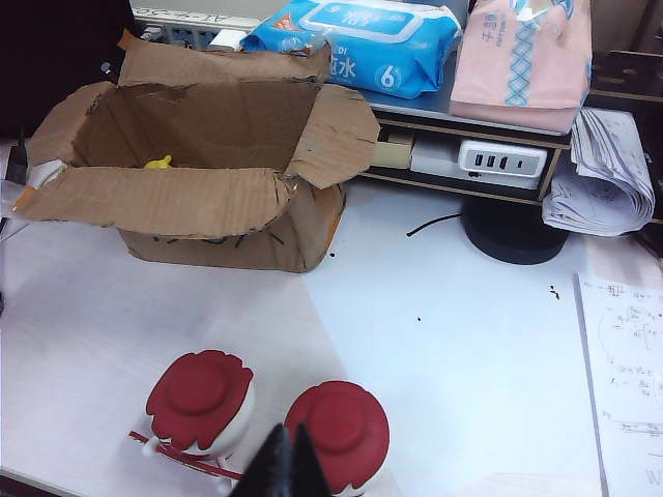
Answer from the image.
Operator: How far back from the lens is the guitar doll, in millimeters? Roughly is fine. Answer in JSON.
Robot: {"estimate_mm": 269}
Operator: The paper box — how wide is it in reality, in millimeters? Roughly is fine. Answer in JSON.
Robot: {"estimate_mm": 201}
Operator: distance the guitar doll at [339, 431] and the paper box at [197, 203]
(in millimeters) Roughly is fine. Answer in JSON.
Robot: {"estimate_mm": 184}
